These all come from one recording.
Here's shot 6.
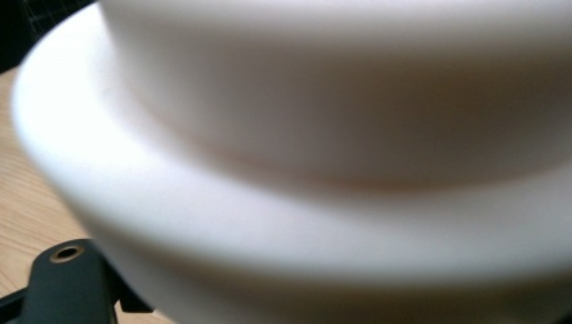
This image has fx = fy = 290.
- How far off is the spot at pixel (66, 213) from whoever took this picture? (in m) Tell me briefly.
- 0.231 m, roughly.
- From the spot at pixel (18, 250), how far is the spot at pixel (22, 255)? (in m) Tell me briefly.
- The distance is about 0.007 m.
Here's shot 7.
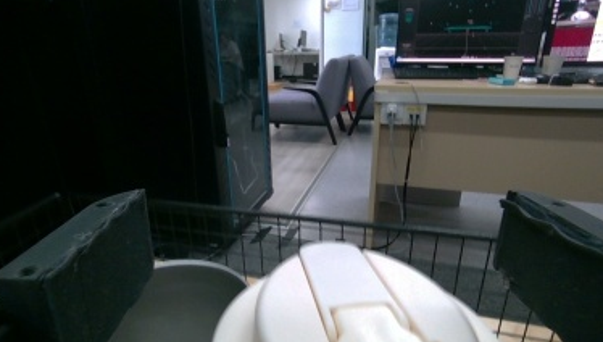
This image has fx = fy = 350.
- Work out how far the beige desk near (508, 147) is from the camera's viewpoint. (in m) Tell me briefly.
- About 1.310 m from the camera.
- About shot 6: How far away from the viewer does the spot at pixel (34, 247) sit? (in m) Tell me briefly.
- 0.211 m or so.
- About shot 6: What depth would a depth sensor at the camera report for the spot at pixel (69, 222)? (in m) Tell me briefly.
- Approximately 0.225 m.
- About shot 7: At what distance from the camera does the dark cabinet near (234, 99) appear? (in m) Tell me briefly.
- It's roughly 1.464 m from the lens.
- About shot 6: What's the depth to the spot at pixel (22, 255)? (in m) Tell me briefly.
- Approximately 0.207 m.
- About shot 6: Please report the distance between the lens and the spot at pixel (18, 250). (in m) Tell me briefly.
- 0.210 m, roughly.
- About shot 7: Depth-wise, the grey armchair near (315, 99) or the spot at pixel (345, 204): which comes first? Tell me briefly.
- The spot at pixel (345, 204), it seems.
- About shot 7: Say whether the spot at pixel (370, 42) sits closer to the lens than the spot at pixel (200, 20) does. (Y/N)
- N
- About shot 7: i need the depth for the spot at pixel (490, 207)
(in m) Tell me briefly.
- The depth is 1.958 m.
